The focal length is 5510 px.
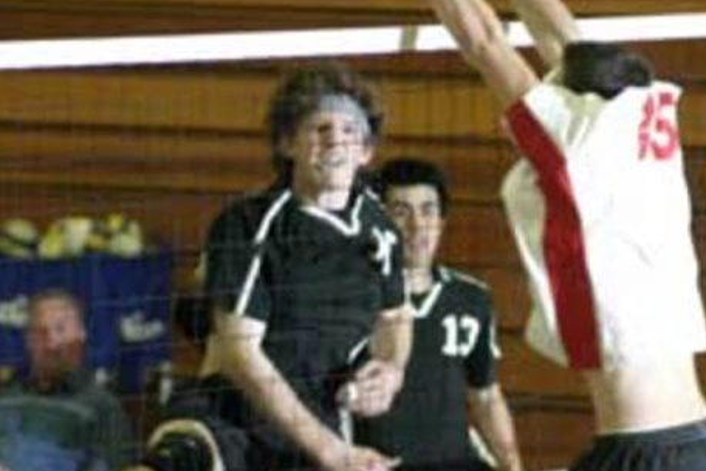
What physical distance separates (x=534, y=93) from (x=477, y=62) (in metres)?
0.30

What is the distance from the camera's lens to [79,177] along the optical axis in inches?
868

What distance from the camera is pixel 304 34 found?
13.1 m

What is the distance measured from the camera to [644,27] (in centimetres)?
1326

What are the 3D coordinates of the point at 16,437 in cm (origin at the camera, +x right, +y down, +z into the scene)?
(-103, 62, 1686)

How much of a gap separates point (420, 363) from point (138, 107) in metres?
8.23

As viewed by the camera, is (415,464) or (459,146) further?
(459,146)

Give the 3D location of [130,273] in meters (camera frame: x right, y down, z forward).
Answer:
(-0.83, 0.14, 20.63)

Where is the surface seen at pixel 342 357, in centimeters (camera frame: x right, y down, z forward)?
(-2, 29, 1335)

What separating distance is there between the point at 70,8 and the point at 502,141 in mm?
2200

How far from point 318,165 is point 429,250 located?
4.11 ft

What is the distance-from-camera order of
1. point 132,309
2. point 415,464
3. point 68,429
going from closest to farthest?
1. point 415,464
2. point 68,429
3. point 132,309

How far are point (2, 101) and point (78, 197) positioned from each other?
1.96ft

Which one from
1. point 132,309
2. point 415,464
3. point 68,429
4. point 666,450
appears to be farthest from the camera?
point 132,309

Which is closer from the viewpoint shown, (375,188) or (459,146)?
(375,188)

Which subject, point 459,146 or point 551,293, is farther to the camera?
point 459,146

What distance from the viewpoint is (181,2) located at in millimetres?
22220

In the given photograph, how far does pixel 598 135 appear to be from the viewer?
11.8m

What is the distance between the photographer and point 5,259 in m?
20.4

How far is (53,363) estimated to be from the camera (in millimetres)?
16904

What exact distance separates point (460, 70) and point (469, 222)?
37.4 inches

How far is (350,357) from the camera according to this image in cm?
1338

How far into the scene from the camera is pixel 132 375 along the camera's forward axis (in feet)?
68.6
